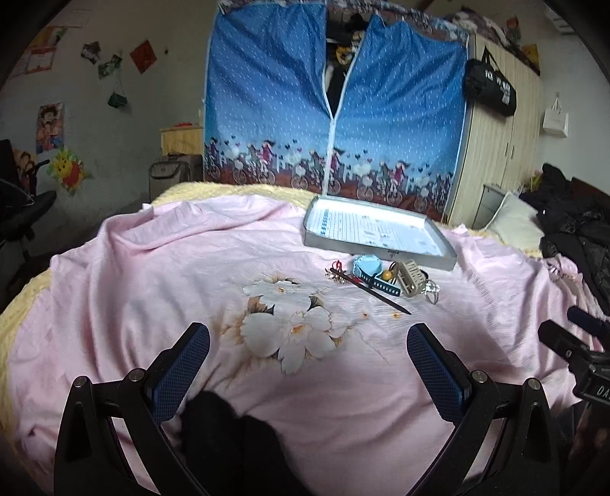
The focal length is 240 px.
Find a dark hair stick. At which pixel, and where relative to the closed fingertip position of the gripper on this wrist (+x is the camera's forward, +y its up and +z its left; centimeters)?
(371, 291), offset (20.1, -1.6, -9.6)

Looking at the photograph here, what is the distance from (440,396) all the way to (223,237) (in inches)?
15.32

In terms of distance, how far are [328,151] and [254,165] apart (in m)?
0.417

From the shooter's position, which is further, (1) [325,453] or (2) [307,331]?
(2) [307,331]

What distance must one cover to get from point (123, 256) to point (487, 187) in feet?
5.665

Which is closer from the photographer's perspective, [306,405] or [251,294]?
[306,405]

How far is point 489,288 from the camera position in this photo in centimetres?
39.0

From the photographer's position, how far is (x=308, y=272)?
387 millimetres

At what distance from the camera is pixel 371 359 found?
0.222m

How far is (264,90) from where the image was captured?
101.8 cm

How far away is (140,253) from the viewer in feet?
1.026

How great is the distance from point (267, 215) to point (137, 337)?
1.267 feet

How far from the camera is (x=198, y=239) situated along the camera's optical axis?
371mm

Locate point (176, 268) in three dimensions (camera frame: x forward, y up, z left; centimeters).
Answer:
(30.6, -1.7, 19.1)

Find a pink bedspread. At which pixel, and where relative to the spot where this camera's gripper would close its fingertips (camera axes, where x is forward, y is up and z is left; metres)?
(153, 290), offset (0.126, -0.009, 0.200)

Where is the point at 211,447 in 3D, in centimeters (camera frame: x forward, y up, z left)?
(12.9, -15.2, 7.6)

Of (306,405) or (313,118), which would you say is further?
(313,118)

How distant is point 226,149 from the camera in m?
1.200

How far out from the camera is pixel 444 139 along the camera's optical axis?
1.020m

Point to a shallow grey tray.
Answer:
(381,249)
